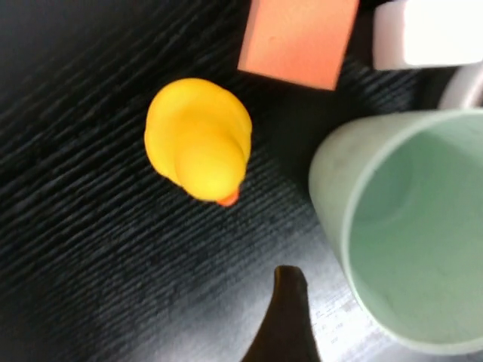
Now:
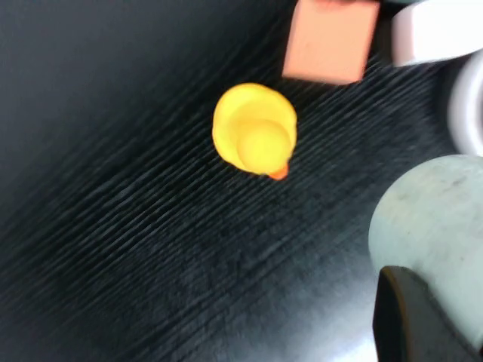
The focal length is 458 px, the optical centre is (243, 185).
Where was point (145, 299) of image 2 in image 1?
[47, 340]
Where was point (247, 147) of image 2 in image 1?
[188, 162]
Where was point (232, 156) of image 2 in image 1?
[168, 172]
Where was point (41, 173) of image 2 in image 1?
out of view
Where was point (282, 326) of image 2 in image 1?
out of view
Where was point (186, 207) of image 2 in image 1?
[106, 226]
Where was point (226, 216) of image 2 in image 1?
[157, 240]
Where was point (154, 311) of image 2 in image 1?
[59, 354]
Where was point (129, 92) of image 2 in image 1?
[34, 73]
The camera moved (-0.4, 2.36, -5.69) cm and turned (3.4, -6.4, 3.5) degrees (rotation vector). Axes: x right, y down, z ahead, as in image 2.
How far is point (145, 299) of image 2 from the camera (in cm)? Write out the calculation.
In image 1: (47, 340)
Lens distortion: small
Corrected for the turn = (47, 340) rotated by (-3.4, 6.4, -3.5) degrees = (112, 374)
Parallax in y = 374 - 299 = 75 px
Pixels from centre = 374 - 185 = 189 px
Depth = (focal length · move down - pixels from centre · move ahead) / parallax = (458 · 2.36 - 189 · (-5.69)) / 75 = (1080.88 - (-1075.41)) / 75 = 2156.29 / 75 = 28.8 cm
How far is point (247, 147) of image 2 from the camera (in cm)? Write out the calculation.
In image 1: (188, 162)
Lens distortion: small
Corrected for the turn = (188, 162) rotated by (-3.4, 6.4, -3.5) degrees = (239, 191)
Parallax in y = 191 - 147 = 44 px
Pixels from centre = 191 - 185 = 6 px
Depth = (focal length · move down - pixels from centre · move ahead) / parallax = (458 · 2.36 - 6 · (-5.69)) / 44 = (1080.88 - (-34.14)) / 44 = 1115.02 / 44 = 25.3 cm
